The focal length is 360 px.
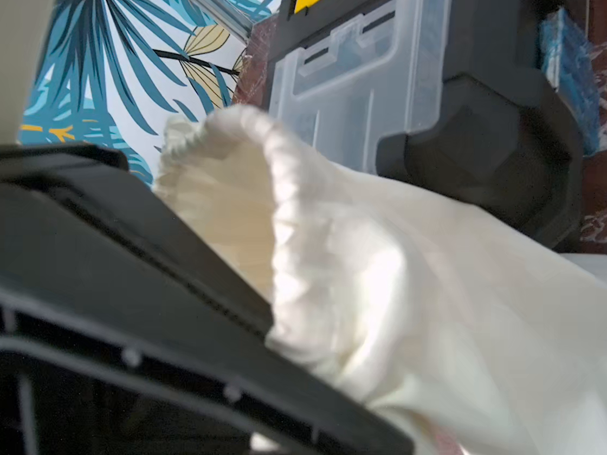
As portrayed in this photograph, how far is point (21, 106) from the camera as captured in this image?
8.4 centimetres

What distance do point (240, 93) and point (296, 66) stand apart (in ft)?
1.652

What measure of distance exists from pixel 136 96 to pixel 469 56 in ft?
2.202

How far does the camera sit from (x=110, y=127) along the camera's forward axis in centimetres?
67.2

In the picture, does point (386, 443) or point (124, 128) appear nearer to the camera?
point (386, 443)

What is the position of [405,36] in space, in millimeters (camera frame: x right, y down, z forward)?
(53, -91, 197)

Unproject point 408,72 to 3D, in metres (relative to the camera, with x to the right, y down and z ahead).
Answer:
(0.052, -0.071, 0.188)

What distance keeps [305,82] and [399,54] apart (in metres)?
0.072

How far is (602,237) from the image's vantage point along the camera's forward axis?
10.24 inches

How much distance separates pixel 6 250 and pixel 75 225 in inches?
0.43

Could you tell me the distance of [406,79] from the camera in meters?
0.188

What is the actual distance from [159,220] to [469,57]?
15.7cm

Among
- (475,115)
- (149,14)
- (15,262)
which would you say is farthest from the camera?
(149,14)

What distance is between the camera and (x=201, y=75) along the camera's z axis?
0.784m

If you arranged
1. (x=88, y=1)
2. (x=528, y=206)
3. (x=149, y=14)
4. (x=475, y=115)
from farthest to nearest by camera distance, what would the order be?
(x=149, y=14) > (x=88, y=1) > (x=528, y=206) > (x=475, y=115)

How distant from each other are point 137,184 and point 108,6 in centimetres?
73.6

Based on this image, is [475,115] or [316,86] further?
[316,86]

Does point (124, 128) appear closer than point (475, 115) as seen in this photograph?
No

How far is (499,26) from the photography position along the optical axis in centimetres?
17.1

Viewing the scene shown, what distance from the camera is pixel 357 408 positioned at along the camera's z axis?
0.190ft

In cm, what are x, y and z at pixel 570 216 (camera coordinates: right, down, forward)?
(13.9, -0.5, 18.8)

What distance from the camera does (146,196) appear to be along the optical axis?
7.8cm

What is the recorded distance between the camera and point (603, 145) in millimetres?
279
